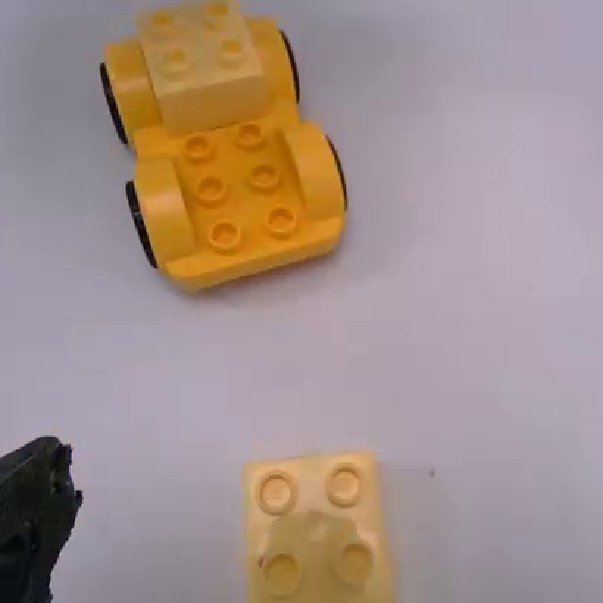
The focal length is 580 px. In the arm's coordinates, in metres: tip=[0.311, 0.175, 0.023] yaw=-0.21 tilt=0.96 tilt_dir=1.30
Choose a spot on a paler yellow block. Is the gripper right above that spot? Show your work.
Paler yellow block: at (314, 530)
Spot straight below the gripper: (334, 500)
Gap right in the picture: about -0.005 m
Gap up in the picture: about -0.007 m
Picture right, in the arm's axes = (cos(yaw), sin(yaw)) = (cos(-0.21), sin(-0.21)) = (0.978, -0.208)
Picture up, in the arm's axes = (-sin(yaw), cos(yaw)) = (0.208, 0.978)
Move = gap right * picture right + gap up * picture up = -0.005 * (0.978, -0.208) + (-0.007) * (0.208, 0.978) = (-0.006, -0.006) m
Goal = tip + move = (0.311, 0.175) + (-0.006, -0.006) = (0.305, 0.169) m
Length of the move = sqrt((-0.006)^2 + (-0.006)^2) = 0.008 m
Lined up (within 0.02 m)? 0.008 < 0.02, so yes
